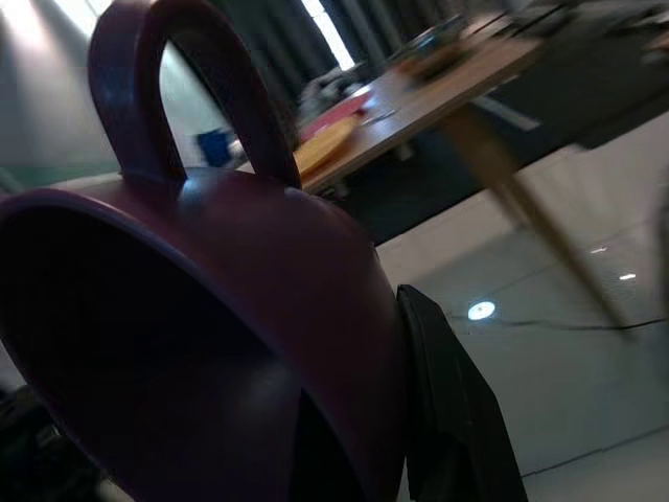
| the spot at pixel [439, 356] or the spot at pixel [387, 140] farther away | The spot at pixel [387, 140]. |
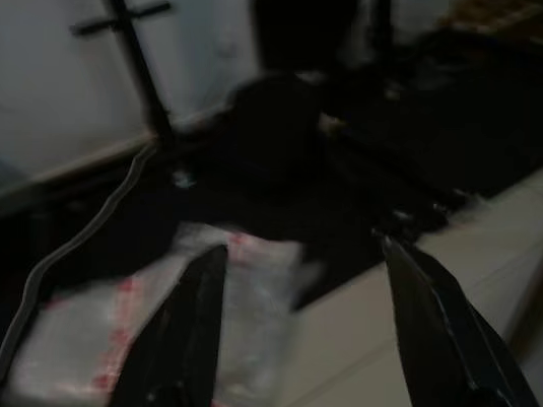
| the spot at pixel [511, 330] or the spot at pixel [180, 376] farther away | The spot at pixel [511, 330]. |
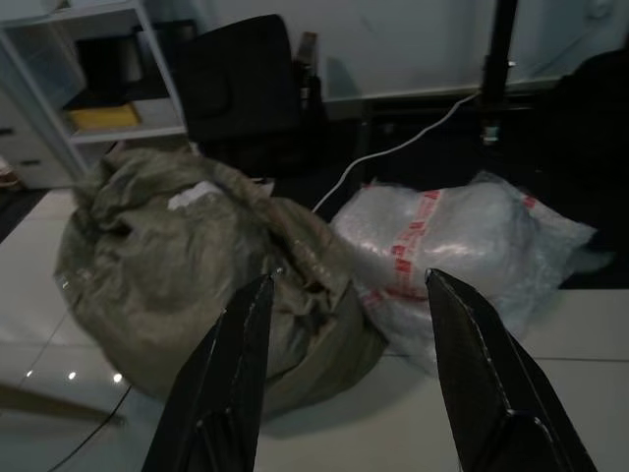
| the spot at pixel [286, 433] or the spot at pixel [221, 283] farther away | The spot at pixel [286, 433]. |
